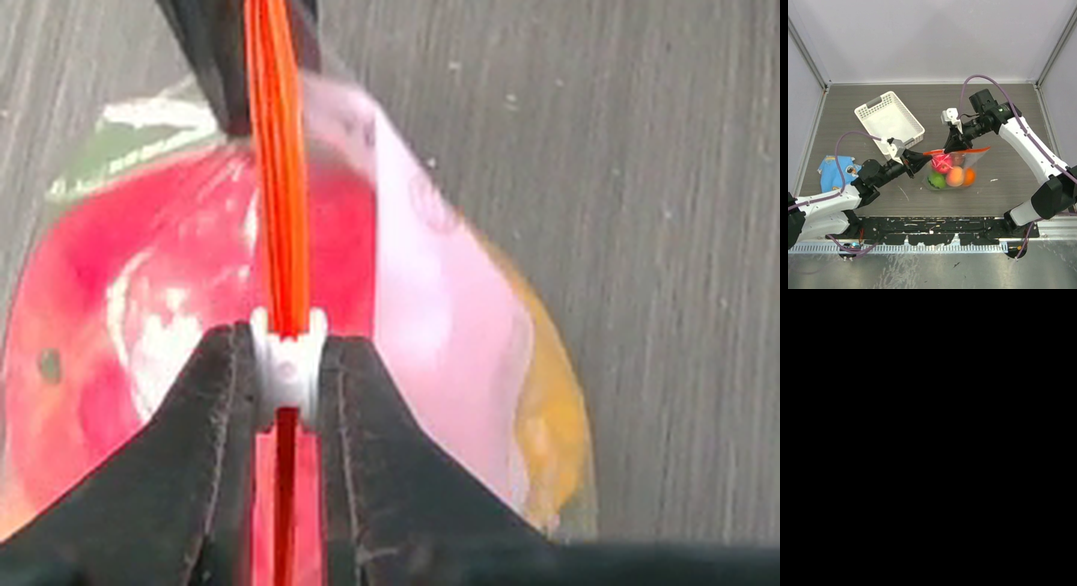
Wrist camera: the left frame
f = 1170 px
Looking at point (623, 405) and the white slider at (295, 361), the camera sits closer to the white slider at (295, 361).
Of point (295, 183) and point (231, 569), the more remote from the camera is point (295, 183).
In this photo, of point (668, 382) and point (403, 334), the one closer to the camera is point (403, 334).
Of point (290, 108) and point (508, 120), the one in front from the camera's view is point (290, 108).
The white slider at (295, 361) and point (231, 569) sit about two inches from each other.
